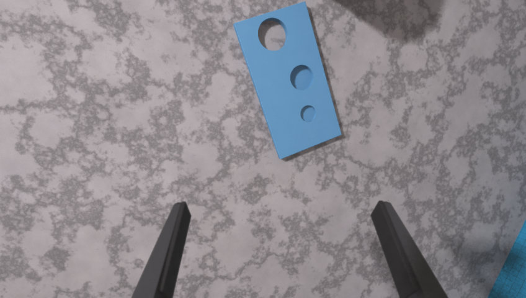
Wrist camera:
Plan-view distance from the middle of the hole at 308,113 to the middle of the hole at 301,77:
49 mm
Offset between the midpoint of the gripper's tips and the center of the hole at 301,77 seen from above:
128 mm
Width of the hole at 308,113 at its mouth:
23 mm
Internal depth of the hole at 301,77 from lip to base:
8 mm
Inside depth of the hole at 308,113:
5 mm
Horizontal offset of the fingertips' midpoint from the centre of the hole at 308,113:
108 mm
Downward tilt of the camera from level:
75°
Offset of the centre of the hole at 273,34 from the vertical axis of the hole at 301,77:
67 mm
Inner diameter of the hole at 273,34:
40 mm
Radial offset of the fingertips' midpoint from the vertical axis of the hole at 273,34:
153 mm
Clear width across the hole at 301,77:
33 mm
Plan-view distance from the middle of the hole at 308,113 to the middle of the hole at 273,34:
114 mm
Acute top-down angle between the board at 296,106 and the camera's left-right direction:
71°
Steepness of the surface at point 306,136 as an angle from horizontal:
0°
